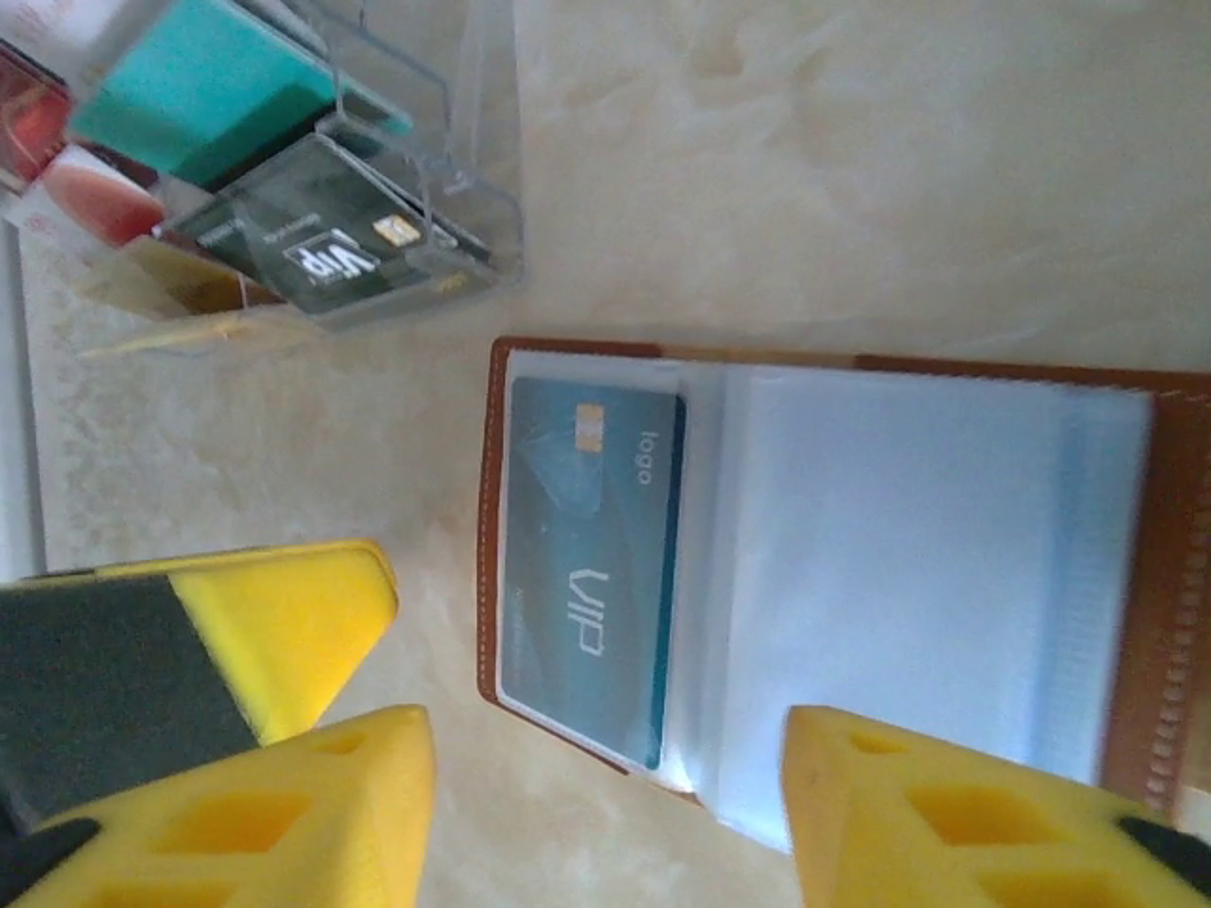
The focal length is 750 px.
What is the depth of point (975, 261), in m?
0.13
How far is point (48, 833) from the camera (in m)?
0.06
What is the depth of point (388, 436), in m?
0.24
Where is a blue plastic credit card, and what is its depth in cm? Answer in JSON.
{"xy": [595, 453], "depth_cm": 17.3}
